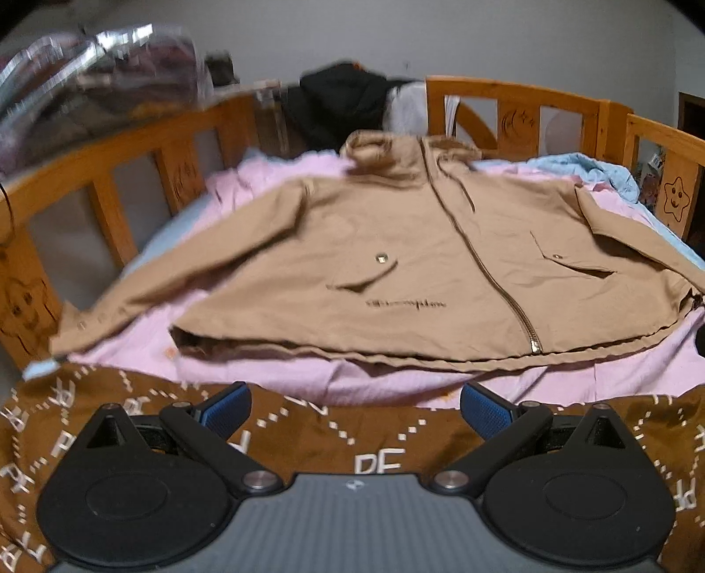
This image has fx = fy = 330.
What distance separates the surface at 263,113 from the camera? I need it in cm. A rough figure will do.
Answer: Around 92 cm
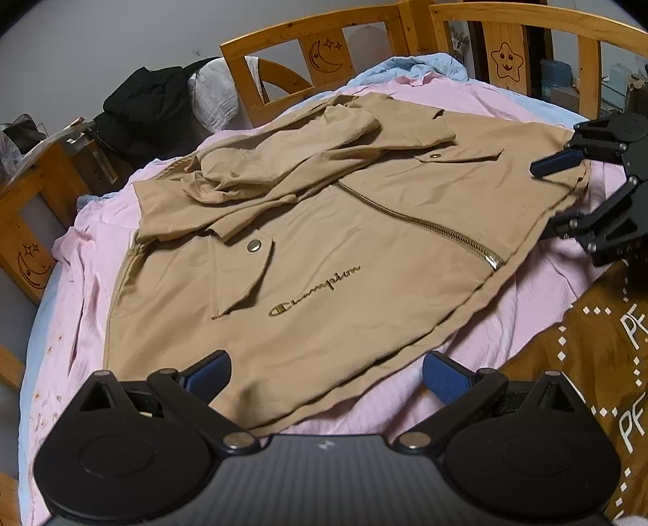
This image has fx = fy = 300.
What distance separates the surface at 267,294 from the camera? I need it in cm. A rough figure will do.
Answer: Around 23 cm
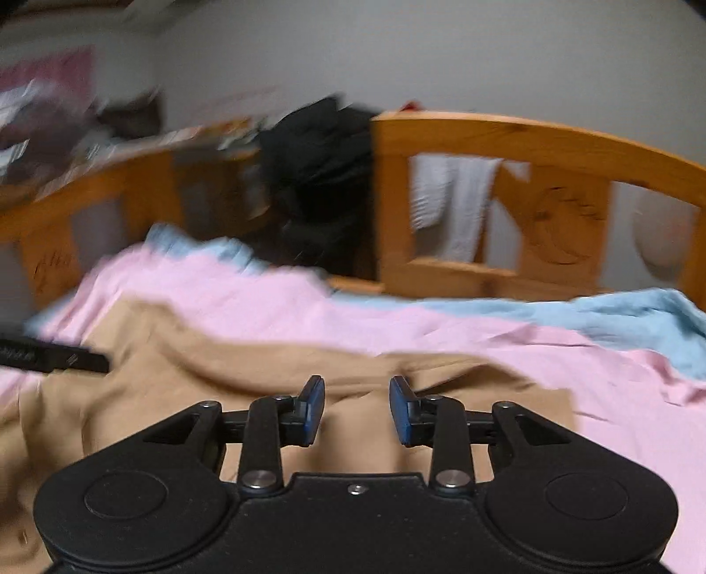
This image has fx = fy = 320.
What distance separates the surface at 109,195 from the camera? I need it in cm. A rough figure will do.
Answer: Around 51 cm
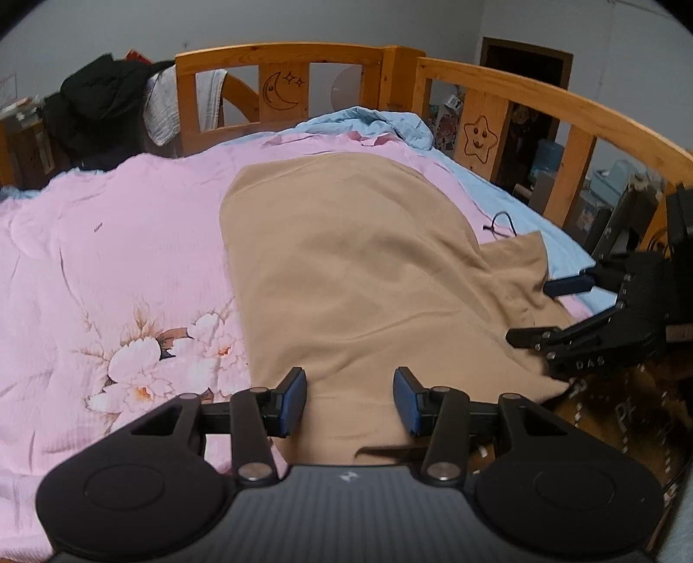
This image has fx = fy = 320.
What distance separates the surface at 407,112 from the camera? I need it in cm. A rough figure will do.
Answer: Around 66 cm
